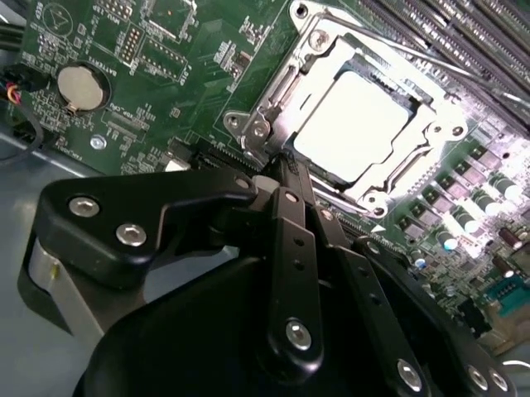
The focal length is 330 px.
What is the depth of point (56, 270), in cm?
7.3
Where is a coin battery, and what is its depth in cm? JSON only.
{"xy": [79, 87], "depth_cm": 14.7}
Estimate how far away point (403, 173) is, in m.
0.167
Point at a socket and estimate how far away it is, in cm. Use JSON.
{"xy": [273, 108], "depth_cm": 15.1}
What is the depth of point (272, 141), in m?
0.158
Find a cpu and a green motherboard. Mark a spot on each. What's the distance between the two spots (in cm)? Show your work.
Cpu: pixel (352, 124), depth ~ 15.1 cm
Green motherboard: pixel (166, 50), depth ~ 14.4 cm
Gap across the image ~ 9.0 cm
Depth gap = 15.1 - 14.4 = 0.7 cm
Total distance = sqrt(gap across the image**2 + depth gap**2) = sqrt(9.0**2 + 0.7**2) = 9.0 cm
